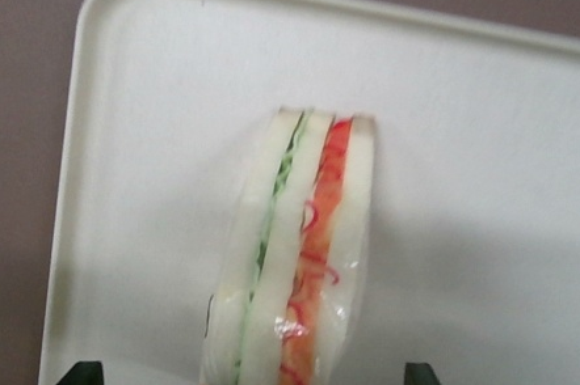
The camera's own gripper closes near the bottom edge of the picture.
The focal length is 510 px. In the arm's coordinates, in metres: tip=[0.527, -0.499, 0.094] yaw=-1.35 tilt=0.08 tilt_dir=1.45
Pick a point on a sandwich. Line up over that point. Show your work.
Sandwich: pixel (291, 278)
Going straight down, the gripper lands at: (263, 354)
Gap right in the image ~ 0.010 m
Gap up in the image ~ 0.024 m
Image right, in the arm's axes = (cos(yaw), sin(yaw)) = (cos(-1.35), sin(-1.35)) = (0.219, -0.976)
Image up, in the arm's axes = (-sin(yaw), cos(yaw)) = (0.976, 0.219)
Move = gap right * image right + gap up * image up = 0.010 * (0.219, -0.976) + 0.024 * (0.976, 0.219) = (0.026, -0.005) m
Target = tip + move = (0.527, -0.499) + (0.026, -0.005) = (0.553, -0.504) m
Length of the move = sqrt(0.026**2 + (-0.005)**2) = 0.026 m
Already lined up (within 0.02 m)? 0.026 >= 0.02, so no
